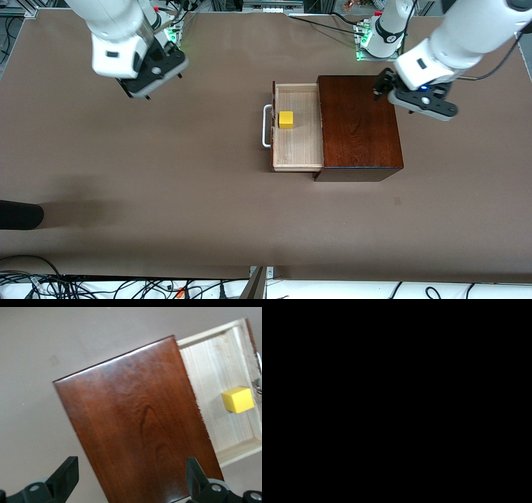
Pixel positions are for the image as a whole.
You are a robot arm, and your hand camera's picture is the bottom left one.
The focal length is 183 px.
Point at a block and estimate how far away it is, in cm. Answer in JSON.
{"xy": [238, 400], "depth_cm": 43.6}
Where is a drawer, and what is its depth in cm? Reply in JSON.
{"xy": [213, 377], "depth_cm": 46.7}
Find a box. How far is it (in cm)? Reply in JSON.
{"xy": [133, 419], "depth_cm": 37.2}
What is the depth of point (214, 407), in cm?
47.8
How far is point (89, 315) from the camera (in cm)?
53.7
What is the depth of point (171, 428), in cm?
38.0
